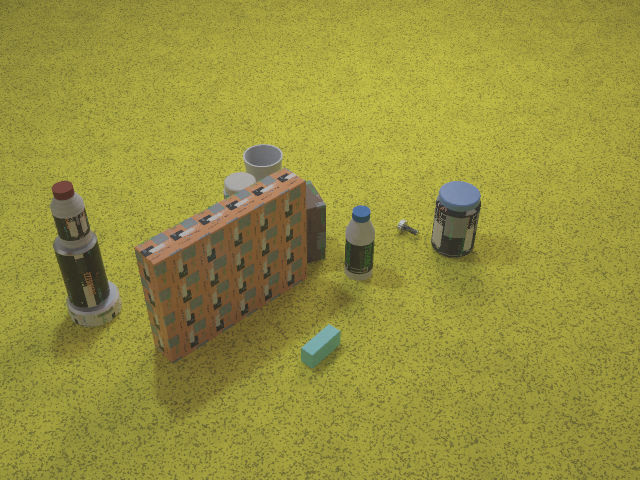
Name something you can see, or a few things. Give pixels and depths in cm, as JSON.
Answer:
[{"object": "can", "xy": [83, 273], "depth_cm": 118.7}]

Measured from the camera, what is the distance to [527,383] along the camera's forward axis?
3.843 ft

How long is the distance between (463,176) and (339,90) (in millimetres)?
422

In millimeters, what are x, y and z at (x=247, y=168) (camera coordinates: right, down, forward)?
(-135, -134, 1436)

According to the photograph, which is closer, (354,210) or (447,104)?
(354,210)

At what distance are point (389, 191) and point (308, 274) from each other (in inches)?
11.30

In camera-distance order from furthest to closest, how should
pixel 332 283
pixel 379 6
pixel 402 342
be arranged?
1. pixel 379 6
2. pixel 332 283
3. pixel 402 342

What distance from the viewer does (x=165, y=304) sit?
3.658 ft

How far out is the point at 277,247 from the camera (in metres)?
1.24

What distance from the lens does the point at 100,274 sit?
1215mm

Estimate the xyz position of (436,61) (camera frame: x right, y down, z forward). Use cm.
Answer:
(29.3, -44.9, 193.4)

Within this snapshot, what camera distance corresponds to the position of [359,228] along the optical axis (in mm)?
1272

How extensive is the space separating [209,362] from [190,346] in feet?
0.13

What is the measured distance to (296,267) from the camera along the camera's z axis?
130.3cm

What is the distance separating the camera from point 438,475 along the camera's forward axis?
105.2 centimetres

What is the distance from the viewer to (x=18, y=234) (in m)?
1.43

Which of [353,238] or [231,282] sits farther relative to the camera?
[353,238]

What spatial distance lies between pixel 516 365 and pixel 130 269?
677 millimetres
